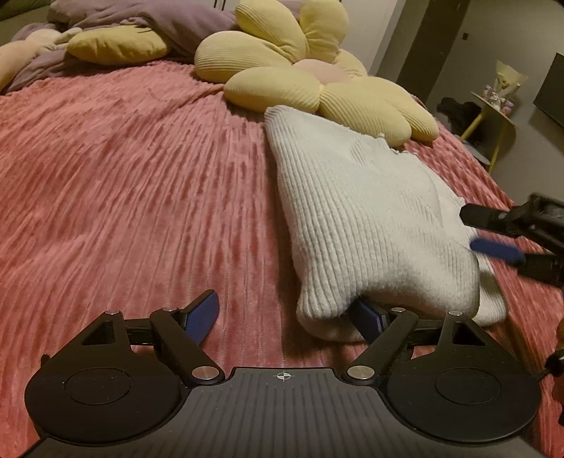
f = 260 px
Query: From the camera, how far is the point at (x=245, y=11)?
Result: The depth is 40.9 cm.
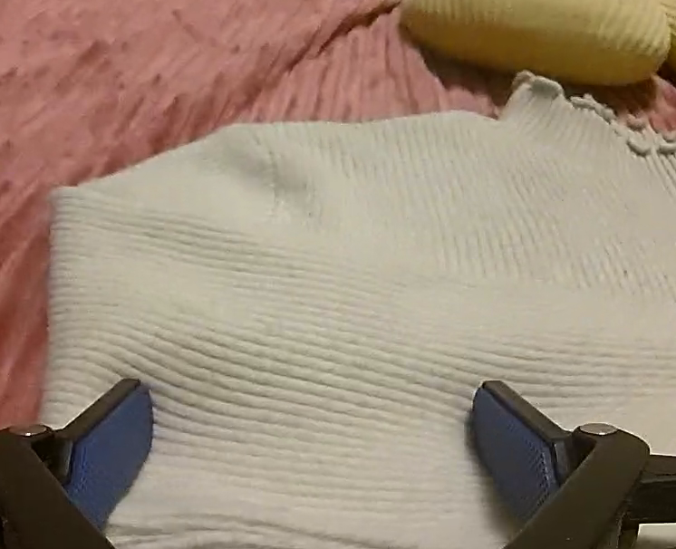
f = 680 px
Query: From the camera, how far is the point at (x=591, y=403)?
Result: The depth is 16.5 cm.
